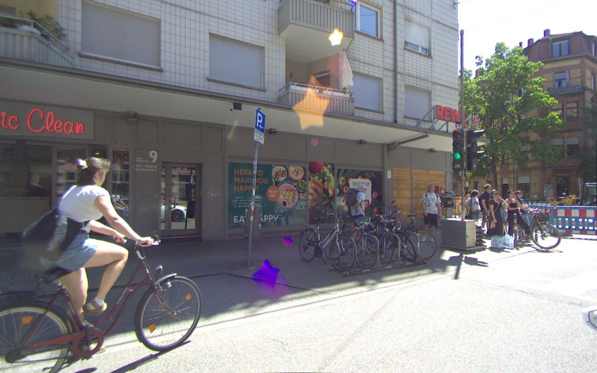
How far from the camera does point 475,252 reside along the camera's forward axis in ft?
25.6

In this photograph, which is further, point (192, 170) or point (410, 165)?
point (410, 165)

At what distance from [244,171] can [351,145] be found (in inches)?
176

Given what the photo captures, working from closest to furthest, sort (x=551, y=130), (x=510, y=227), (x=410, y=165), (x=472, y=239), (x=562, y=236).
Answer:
(x=472, y=239), (x=510, y=227), (x=562, y=236), (x=410, y=165), (x=551, y=130)

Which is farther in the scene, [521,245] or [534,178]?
[534,178]

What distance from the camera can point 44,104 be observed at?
23.0ft

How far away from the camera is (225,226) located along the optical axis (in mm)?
9235

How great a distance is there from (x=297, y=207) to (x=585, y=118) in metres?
35.2

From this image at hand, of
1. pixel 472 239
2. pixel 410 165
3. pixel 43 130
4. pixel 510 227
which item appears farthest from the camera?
pixel 410 165

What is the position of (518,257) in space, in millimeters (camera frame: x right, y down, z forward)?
(5130, 1564, 7226)

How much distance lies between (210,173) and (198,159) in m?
0.51

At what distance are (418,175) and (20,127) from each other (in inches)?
531

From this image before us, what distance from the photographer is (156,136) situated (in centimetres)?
837

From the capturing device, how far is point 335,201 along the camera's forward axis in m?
11.3

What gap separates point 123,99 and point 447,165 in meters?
13.6

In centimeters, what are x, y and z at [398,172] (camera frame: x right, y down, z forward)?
(415, -67, 1305)

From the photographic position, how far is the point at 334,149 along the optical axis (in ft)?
37.3

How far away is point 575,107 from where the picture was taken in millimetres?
30100

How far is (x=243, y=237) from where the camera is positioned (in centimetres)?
948

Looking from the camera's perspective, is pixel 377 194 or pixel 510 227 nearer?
pixel 510 227

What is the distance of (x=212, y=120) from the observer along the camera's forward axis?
29.6 feet

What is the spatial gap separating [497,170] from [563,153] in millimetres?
8008

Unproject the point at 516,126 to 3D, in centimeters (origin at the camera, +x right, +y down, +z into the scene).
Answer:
(2248, -620, 3194)
